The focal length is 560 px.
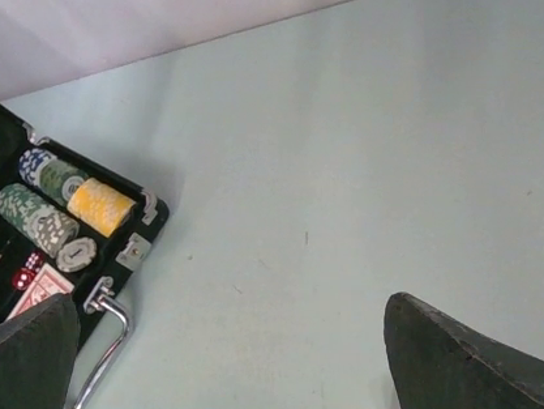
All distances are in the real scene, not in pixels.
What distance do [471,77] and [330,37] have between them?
0.142 metres

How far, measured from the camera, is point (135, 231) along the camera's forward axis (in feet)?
1.530

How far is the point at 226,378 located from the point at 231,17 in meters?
0.362

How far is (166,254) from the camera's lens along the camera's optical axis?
48.4 centimetres

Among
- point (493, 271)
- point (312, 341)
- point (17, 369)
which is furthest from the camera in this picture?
point (312, 341)

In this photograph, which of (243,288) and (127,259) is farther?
(127,259)

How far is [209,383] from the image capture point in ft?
1.329

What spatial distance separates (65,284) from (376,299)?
0.273m

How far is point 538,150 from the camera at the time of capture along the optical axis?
38.5 cm

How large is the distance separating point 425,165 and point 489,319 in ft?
0.401

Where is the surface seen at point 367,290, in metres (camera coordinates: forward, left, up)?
(0.388, -0.064, -0.059)

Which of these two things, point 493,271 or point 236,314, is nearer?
point 493,271

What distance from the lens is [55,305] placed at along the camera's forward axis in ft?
0.424

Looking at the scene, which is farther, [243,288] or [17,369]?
[243,288]

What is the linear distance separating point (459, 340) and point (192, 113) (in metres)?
0.479

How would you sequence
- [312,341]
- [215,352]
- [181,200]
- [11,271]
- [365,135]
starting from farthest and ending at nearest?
[11,271] > [181,200] > [365,135] > [215,352] > [312,341]

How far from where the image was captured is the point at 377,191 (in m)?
0.423

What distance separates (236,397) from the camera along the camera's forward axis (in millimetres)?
389

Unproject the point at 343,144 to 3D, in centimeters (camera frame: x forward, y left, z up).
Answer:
(45.7, -5.6, 4.7)

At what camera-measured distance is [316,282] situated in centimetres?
40.7

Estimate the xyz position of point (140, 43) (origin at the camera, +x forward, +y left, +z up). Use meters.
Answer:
(0.629, 0.148, 0.179)

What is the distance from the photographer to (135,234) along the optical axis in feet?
1.531

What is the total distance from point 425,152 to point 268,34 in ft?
0.737
